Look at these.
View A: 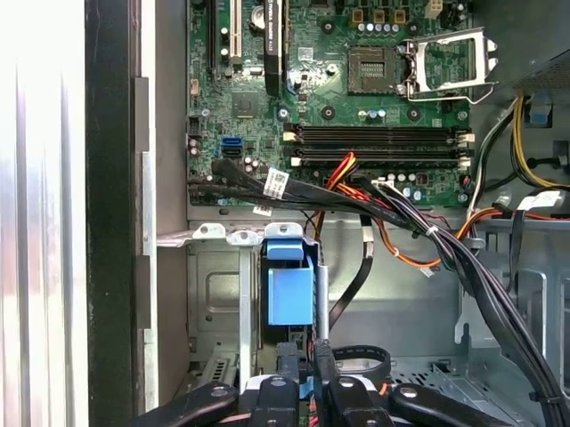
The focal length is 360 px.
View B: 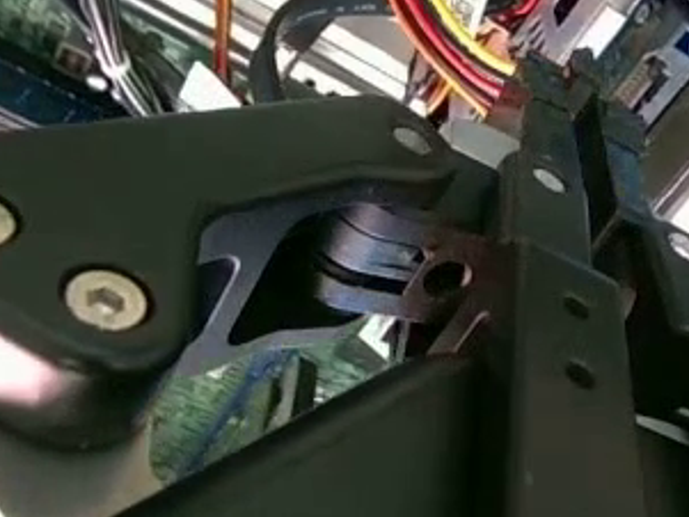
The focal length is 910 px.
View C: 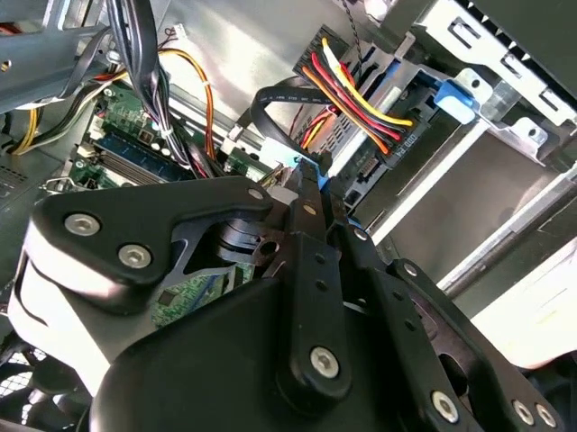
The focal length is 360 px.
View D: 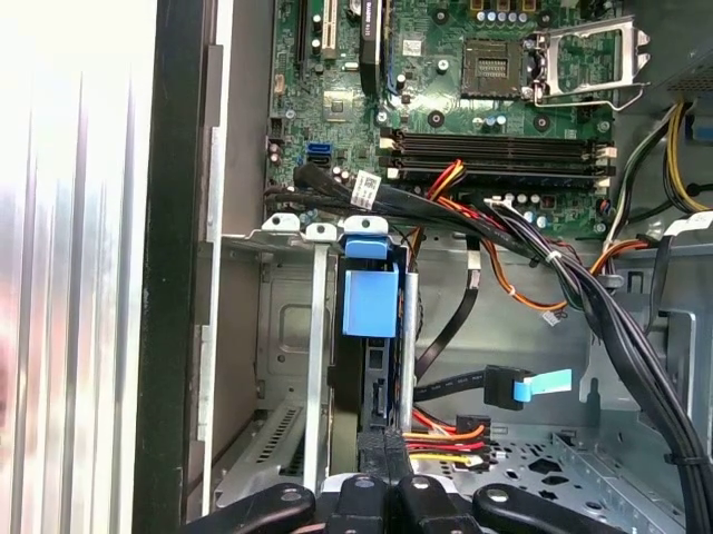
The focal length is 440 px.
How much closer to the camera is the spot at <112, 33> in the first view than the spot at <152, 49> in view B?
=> 12.4 centimetres.
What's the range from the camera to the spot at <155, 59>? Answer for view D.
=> 16.3 centimetres.
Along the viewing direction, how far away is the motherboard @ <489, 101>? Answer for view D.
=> 31.4 centimetres.
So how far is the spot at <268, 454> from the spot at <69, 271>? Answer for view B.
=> 2.2 centimetres.
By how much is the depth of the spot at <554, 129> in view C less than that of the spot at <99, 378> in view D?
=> 19.3 centimetres.
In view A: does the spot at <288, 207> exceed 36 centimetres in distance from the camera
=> Nope.
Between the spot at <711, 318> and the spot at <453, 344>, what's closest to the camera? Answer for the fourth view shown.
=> The spot at <711, 318>.
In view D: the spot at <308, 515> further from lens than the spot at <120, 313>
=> Nope.
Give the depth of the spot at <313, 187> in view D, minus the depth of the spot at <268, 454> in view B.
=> 19.8 centimetres.
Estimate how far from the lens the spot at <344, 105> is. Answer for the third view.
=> 15.3 centimetres.
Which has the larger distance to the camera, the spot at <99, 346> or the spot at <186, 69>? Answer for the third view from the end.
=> The spot at <186, 69>.
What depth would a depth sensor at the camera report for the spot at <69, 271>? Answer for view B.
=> 7.7 centimetres.
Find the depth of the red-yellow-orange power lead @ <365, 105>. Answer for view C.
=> 15.0 centimetres.
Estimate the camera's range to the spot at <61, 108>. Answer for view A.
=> 31.2 centimetres.
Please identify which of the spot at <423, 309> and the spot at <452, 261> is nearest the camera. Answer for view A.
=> The spot at <452, 261>.
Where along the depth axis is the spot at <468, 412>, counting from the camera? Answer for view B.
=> 8.3 centimetres.
